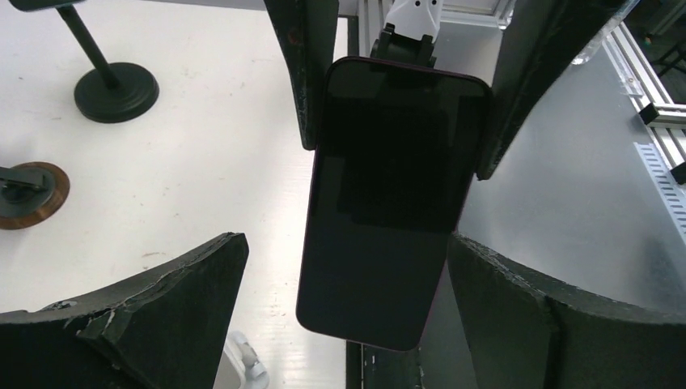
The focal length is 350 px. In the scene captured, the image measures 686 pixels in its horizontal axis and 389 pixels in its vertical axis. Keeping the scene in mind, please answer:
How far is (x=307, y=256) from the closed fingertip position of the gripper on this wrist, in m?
0.04

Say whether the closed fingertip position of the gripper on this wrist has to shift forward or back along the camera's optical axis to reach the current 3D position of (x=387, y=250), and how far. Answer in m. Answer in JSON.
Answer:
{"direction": "forward", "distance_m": 0.026}

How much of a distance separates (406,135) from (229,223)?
0.34 meters

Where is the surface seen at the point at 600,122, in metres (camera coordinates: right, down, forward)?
(0.445, -0.133, 0.609)

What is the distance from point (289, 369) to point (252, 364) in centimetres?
4.2

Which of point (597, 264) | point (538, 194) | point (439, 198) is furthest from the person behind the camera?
point (538, 194)

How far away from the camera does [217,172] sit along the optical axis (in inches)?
18.71

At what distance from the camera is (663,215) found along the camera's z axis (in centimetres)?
52.8

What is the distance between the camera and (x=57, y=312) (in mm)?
67

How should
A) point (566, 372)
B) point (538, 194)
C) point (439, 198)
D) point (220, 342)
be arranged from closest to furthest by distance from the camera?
point (566, 372) → point (220, 342) → point (439, 198) → point (538, 194)

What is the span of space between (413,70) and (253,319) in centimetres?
33.4

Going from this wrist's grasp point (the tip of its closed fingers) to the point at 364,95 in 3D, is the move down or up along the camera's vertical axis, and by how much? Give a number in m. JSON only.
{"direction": "up", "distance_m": 0.063}

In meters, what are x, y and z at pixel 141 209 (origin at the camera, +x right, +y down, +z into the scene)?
(-0.259, 0.014, 0.438)

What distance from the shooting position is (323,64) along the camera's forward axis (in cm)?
14.6

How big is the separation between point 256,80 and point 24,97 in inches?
13.02

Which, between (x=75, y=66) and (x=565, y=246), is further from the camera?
(x=75, y=66)

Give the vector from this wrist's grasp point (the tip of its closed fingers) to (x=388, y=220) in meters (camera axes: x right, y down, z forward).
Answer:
(0.021, -0.008, 0.021)

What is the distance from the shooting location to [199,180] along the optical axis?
0.47 meters

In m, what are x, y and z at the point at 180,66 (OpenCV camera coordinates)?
(-0.269, -0.212, 0.562)

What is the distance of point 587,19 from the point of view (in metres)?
0.10

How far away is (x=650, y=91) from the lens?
65.6 cm

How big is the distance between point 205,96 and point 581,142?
61.4 centimetres

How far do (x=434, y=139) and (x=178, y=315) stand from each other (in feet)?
0.39

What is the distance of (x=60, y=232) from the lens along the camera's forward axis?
1.354 feet

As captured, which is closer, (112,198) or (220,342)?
(220,342)

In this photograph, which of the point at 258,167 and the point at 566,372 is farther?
the point at 258,167

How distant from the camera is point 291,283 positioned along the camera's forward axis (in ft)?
1.35
